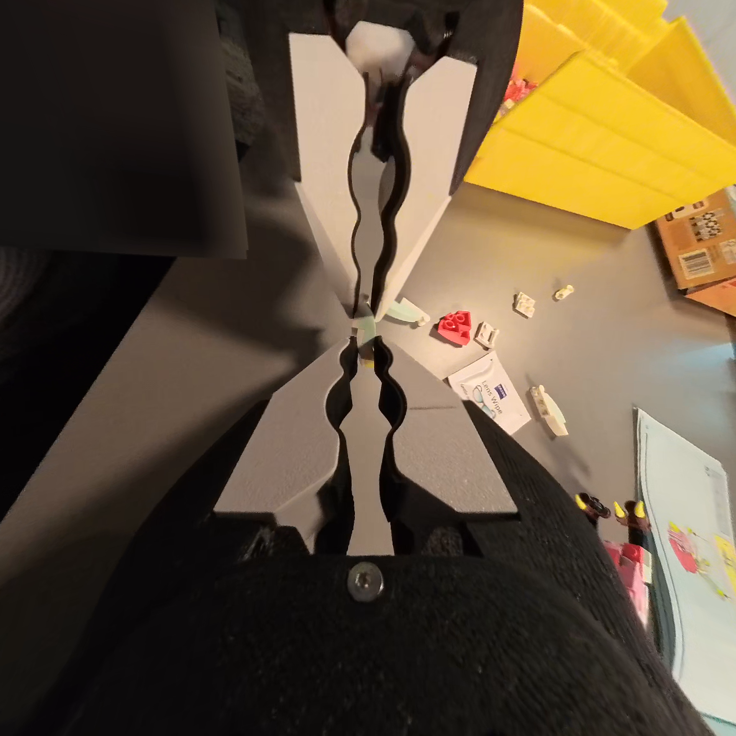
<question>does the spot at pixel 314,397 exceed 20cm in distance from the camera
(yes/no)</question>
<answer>No.</answer>
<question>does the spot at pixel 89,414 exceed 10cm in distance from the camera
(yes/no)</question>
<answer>Yes.</answer>
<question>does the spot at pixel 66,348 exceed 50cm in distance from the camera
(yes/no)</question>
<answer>No.</answer>
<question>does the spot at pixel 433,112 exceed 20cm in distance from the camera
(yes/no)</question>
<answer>No.</answer>
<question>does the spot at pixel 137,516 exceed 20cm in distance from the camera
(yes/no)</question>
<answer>No.</answer>
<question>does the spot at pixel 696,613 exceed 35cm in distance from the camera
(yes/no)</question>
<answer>No.</answer>
